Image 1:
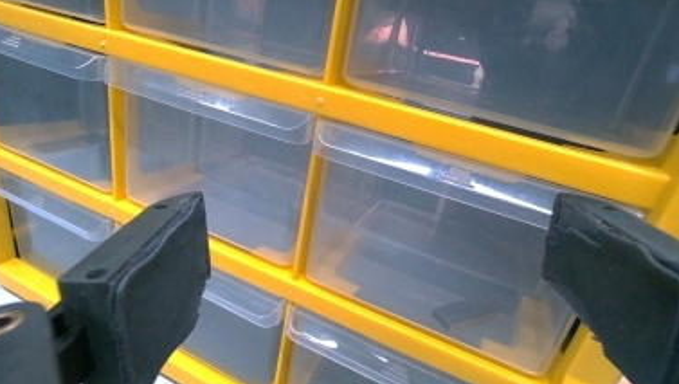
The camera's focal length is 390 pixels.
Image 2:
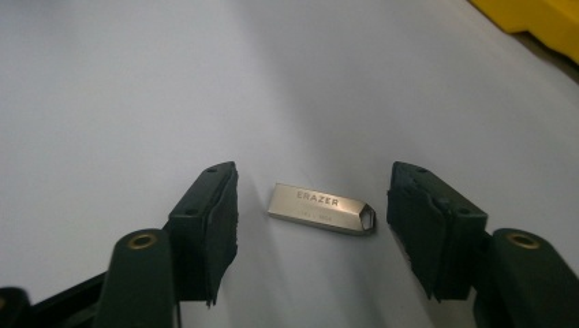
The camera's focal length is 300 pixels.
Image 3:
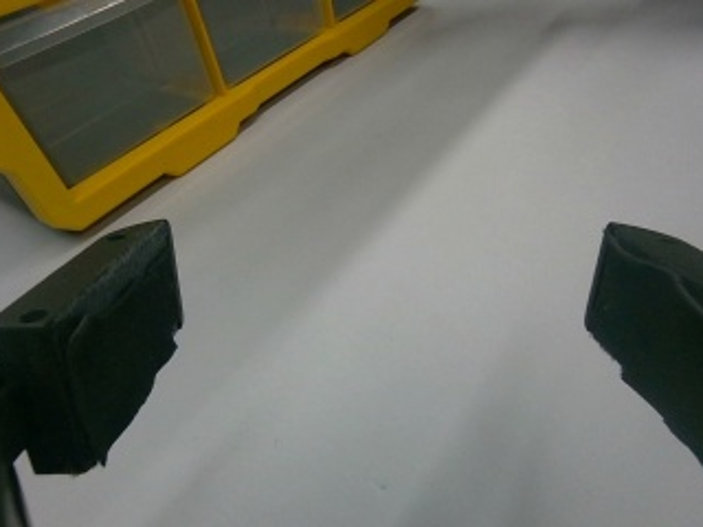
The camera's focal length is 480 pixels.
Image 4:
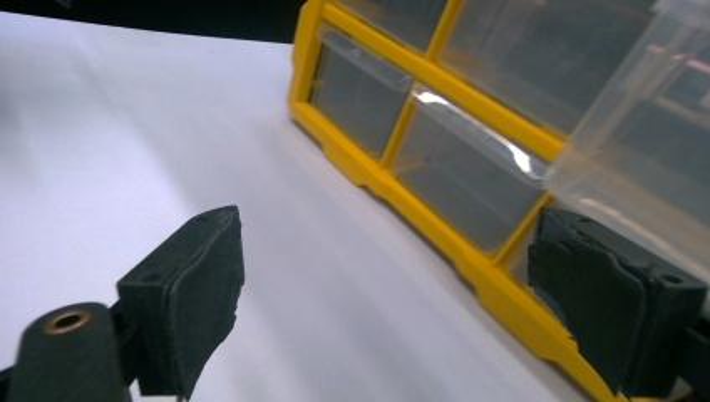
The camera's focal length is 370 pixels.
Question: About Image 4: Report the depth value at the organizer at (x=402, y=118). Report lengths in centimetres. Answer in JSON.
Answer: {"answer_cm": 28.4}

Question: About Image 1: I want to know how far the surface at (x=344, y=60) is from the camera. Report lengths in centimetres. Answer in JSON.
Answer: {"answer_cm": 15.3}

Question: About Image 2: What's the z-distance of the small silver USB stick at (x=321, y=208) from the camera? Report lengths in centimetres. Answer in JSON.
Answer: {"answer_cm": 11.0}

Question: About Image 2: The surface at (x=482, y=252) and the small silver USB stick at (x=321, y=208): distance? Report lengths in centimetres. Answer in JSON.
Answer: {"answer_cm": 5.4}

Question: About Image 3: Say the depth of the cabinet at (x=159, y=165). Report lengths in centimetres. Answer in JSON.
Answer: {"answer_cm": 28.0}

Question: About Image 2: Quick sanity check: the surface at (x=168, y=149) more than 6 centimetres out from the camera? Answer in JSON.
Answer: {"answer": true}

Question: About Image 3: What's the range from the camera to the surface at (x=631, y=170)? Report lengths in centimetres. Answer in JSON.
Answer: {"answer_cm": 23.7}

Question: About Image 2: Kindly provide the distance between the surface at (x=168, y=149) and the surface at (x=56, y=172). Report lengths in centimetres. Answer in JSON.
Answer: {"answer_cm": 4.3}

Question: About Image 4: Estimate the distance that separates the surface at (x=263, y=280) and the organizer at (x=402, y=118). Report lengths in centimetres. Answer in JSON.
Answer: {"answer_cm": 16.0}

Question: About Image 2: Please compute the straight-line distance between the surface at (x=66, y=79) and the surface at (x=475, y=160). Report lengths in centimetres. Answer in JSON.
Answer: {"answer_cm": 18.8}

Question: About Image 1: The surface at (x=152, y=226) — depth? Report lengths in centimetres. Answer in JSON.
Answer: {"answer_cm": 7.7}

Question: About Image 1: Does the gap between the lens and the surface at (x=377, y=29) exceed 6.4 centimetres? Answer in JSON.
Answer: {"answer": true}

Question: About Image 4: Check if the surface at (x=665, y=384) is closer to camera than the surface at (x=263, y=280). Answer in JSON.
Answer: {"answer": true}

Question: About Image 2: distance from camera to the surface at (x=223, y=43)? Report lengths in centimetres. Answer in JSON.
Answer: {"answer_cm": 15.5}

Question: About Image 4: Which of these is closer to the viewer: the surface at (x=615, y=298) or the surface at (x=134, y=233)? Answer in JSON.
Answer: {"answer": "surface at (x=615, y=298)"}

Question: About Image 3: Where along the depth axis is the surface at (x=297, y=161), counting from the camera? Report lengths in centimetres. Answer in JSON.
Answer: {"answer_cm": 28.8}

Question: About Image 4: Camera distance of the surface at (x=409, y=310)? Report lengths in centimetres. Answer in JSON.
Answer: {"answer_cm": 23.4}

